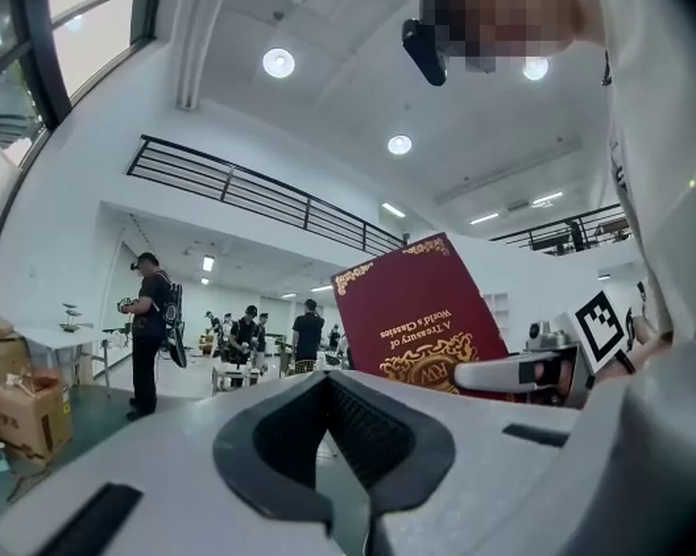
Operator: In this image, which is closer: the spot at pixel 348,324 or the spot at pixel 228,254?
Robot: the spot at pixel 348,324
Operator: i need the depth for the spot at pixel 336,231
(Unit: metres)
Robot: 4.24m
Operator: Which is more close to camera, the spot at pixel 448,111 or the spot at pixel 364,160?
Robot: the spot at pixel 448,111
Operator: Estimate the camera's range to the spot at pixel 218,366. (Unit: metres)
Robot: 2.34m
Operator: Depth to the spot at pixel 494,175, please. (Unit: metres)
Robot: 5.64m
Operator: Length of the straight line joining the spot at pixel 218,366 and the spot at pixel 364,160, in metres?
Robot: 5.81m
